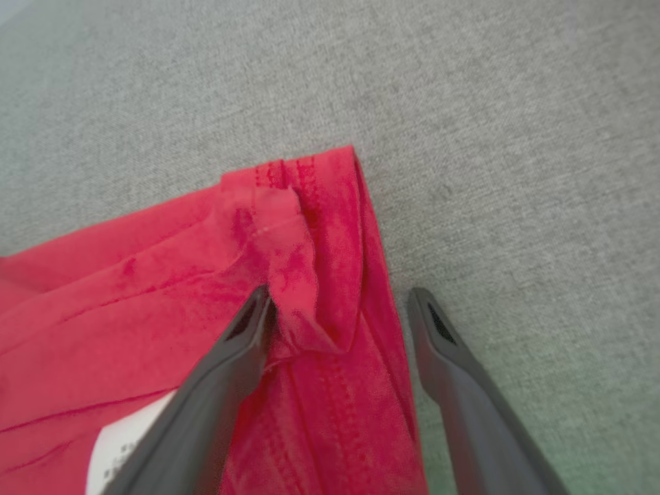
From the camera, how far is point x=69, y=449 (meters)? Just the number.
0.099
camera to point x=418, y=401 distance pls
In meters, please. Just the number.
0.085
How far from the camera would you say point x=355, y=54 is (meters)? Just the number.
0.115
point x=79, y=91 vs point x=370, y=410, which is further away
point x=79, y=91
